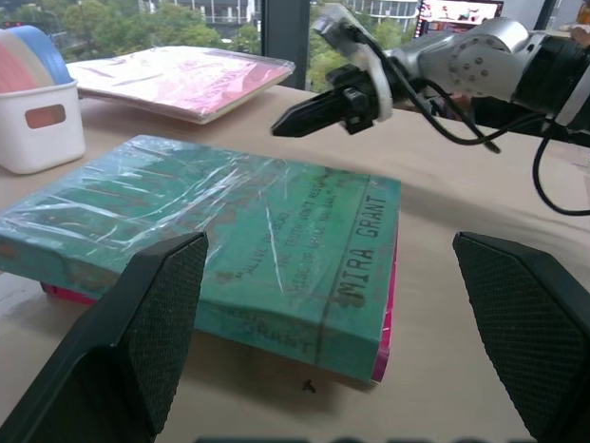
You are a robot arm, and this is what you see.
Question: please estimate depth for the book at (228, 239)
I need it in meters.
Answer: It's about 0.215 m away.

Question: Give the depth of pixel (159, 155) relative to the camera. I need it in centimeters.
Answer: Looks like 29.7 cm.

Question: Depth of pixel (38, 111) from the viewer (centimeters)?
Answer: About 37.0 cm.

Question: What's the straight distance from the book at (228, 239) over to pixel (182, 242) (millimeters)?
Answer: Best guess: 128 mm.

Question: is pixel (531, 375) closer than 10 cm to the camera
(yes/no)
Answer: Yes.

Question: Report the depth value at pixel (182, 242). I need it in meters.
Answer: 0.087 m.

